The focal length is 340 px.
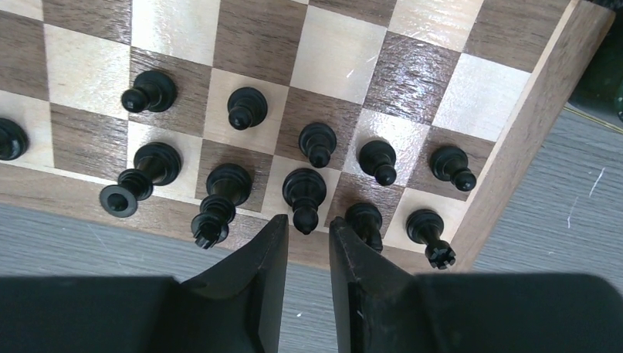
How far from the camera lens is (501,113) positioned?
0.453 feet

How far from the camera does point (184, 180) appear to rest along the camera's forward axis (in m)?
0.149

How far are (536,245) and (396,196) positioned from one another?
10.9 centimetres

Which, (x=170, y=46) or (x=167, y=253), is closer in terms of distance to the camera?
(x=170, y=46)

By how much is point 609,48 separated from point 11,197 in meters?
0.258

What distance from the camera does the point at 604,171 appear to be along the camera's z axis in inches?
6.98

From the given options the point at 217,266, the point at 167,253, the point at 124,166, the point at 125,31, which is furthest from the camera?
the point at 167,253

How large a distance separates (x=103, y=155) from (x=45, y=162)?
2.6cm

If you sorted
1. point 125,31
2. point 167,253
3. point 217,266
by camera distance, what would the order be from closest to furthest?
point 217,266 → point 125,31 → point 167,253

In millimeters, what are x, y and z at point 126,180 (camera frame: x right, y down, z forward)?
(-64, 1, 115)

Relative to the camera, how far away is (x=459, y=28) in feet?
0.408

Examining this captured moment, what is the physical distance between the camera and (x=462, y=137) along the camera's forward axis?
0.142 metres

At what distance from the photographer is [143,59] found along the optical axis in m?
0.128

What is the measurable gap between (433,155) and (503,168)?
1.34 inches

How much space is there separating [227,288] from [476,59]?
122mm

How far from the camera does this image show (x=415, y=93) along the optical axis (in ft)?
0.440

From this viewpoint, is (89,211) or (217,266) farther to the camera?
(89,211)

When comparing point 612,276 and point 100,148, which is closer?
point 100,148

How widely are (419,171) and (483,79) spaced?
1.76 inches

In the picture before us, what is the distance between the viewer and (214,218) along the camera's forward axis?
0.115m

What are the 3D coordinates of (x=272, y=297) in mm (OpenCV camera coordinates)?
(-11, 36, 97)

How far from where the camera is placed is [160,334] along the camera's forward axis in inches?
1.37

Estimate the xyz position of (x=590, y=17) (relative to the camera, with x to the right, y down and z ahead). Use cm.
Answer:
(10.4, -5.9, 12.3)
